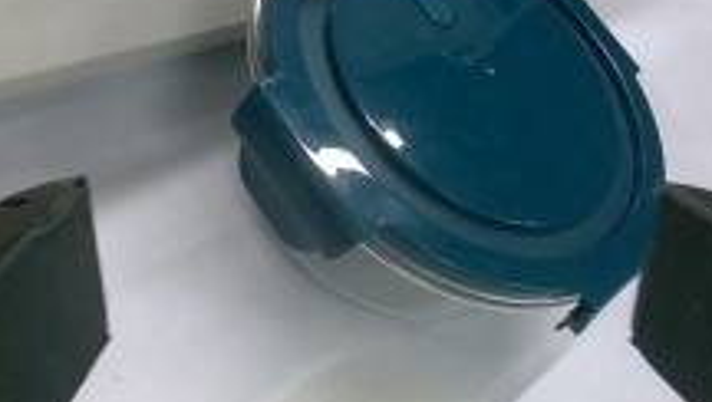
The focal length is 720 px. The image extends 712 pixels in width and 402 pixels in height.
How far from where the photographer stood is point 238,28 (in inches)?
10.69

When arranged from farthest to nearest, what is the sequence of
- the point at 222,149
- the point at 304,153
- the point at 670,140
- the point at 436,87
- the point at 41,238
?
the point at 670,140
the point at 222,149
the point at 436,87
the point at 304,153
the point at 41,238

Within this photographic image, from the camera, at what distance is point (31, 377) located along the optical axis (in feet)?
0.26

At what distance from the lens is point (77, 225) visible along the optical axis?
9.3 cm

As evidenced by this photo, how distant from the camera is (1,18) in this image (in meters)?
0.23

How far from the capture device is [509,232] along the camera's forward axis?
204mm

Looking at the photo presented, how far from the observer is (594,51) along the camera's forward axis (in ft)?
0.87

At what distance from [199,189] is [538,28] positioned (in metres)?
0.13

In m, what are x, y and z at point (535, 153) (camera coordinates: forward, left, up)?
(0.222, -0.054, 0.014)

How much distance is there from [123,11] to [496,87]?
0.13 metres

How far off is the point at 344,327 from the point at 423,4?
0.11m

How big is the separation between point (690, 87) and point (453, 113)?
0.27 m

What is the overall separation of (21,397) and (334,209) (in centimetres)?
11.2

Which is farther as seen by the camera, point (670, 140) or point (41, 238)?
point (670, 140)

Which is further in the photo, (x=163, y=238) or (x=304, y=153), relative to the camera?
(x=163, y=238)

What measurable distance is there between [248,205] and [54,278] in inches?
6.44

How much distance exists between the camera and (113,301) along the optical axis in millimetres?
211

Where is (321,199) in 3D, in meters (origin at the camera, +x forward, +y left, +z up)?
(0.184, 0.009, 0.000)

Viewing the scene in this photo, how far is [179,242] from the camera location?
9.07 inches

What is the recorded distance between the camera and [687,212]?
9.8cm

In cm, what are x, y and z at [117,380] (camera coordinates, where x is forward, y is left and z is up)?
(20.1, 6.9, -5.2)

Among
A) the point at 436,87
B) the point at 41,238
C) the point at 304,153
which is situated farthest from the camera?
the point at 436,87

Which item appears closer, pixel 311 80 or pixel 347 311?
pixel 311 80
